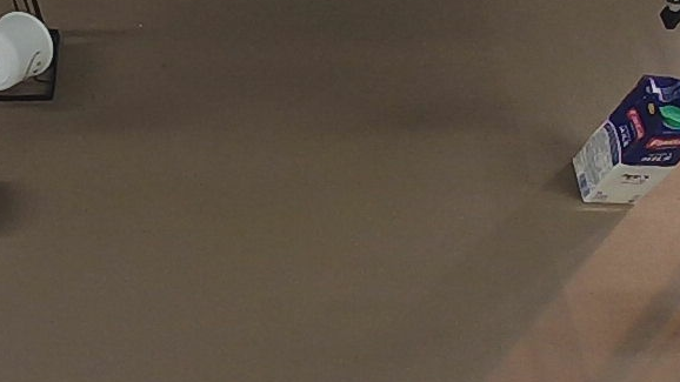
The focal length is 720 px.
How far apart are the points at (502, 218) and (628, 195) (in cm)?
16.6
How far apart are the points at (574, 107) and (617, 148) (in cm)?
17.0
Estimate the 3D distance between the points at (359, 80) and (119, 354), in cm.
53.5
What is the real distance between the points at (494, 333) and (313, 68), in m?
0.47
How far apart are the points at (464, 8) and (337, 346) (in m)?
0.62
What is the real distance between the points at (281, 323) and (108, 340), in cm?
21.1
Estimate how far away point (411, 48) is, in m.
1.16
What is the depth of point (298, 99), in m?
1.10
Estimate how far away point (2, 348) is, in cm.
86.7
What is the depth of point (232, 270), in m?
0.93
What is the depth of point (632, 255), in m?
0.95
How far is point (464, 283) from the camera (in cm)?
92.6
